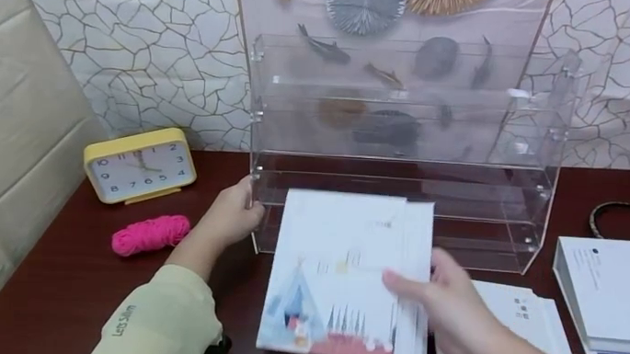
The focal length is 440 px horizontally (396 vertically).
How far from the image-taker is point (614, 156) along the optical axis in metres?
0.725

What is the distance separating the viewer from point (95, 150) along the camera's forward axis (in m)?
0.654

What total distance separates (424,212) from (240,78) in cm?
36.5

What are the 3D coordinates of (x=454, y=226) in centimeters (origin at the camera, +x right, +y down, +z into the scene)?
(21.1, 8.2, 67.2)

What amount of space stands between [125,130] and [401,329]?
59.3cm

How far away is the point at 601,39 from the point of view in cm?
55.8

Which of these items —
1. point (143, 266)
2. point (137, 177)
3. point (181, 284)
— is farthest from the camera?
point (137, 177)

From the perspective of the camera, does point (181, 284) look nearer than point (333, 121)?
Yes

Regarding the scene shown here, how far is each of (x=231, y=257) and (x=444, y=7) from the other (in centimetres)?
45.9

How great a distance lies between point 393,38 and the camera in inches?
22.91

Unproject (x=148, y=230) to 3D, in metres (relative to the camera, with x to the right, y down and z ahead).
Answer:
(-0.224, 0.079, 0.610)

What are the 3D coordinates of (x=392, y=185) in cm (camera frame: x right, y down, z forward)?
(12.3, 1.5, 70.3)

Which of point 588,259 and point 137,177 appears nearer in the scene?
point 588,259

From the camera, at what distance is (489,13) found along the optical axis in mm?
547

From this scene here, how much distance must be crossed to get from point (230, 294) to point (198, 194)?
21.0 centimetres

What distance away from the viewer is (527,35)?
565 mm

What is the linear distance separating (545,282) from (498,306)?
0.321ft

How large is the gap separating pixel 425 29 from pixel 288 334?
0.438m

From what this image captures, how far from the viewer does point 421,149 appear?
0.738 metres

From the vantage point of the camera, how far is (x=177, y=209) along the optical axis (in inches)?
27.27

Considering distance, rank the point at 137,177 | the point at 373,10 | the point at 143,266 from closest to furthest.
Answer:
the point at 373,10 < the point at 143,266 < the point at 137,177

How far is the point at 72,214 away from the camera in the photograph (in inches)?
27.00

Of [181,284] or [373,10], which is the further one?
[373,10]
